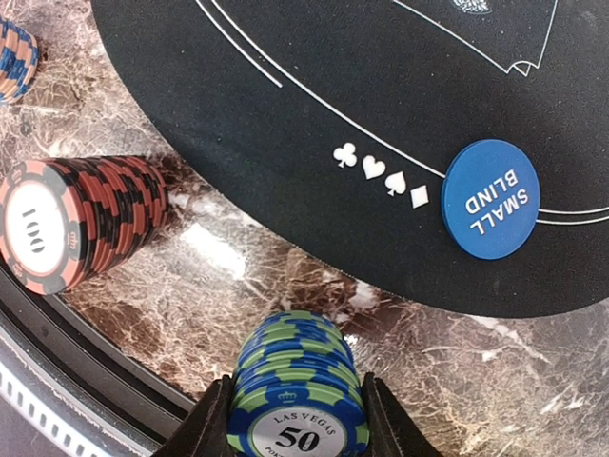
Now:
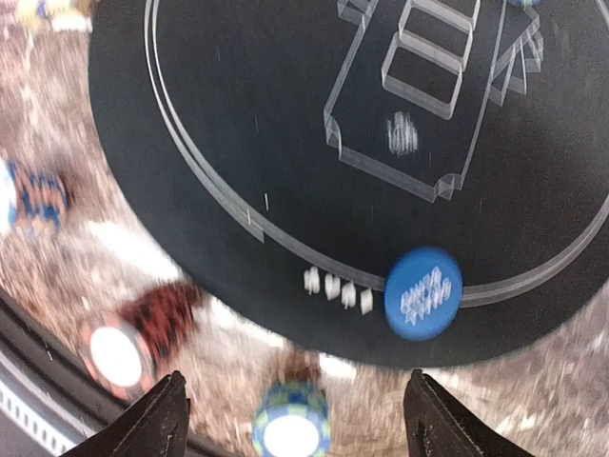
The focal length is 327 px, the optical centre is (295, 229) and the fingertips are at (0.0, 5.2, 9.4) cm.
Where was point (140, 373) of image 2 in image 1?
[61, 254]
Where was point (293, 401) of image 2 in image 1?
[301, 333]
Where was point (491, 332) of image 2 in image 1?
[563, 272]
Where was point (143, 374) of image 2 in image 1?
[65, 256]
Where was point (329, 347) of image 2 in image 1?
[360, 259]
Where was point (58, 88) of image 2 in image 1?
out of view
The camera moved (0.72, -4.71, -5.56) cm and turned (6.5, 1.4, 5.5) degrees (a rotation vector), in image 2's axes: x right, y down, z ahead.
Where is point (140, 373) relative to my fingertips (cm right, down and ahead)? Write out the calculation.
Same point in image 1: (61, 254)
Lens distortion: large, but it mostly cancels out here
Corrected for the turn = (61, 254) rotated by (-6.5, -1.4, -5.5) degrees = (49, 316)
Shift in x = 49 - 140 = -91 px
Pixels from centre = 49 - 295 = -246 px
Depth = (focal length * move right - pixels from centre * move ahead) / shift = (327 * 0.72 - (-246) * (-5.56)) / (-91) = (235.44 - 1367.76) / (-91) = -1132.32 / (-91) = 12.4 cm
Right of the camera ~ -6.9 cm
Down from the camera ~ 6.4 cm
Offset = (right, down, depth) - fingertips = (-6.9, 6.4, 12.4) - (0.0, 5.2, 9.4) = (-6.9, 1.2, 3.0) cm
Between the fingers? no
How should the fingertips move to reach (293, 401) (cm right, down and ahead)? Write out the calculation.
Same point in image 1: (301, 333)
Lens distortion: too large to triangulate
Depth by eye ~ 14.5 cm
Right of the camera ~ -0.1 cm
Down from the camera ~ 8.4 cm
Offset = (right, down, depth) - fingertips = (-0.1, 8.4, 14.5) - (0.0, 5.2, 9.4) = (-0.1, 3.2, 5.1) cm
Between the fingers? no
